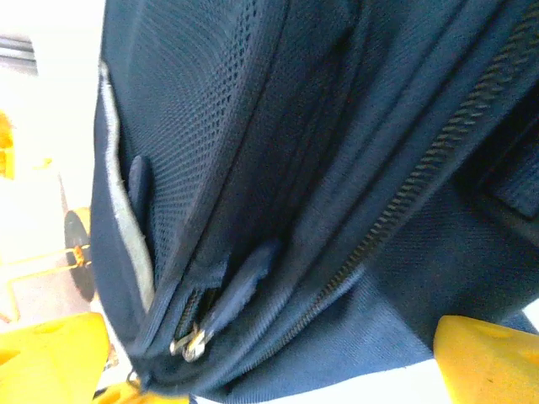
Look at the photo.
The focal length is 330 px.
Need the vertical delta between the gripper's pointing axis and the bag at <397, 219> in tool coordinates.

3.7 centimeters up relative to the gripper axis.

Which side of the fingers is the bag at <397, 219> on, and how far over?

Close to 2.9 centimeters right.

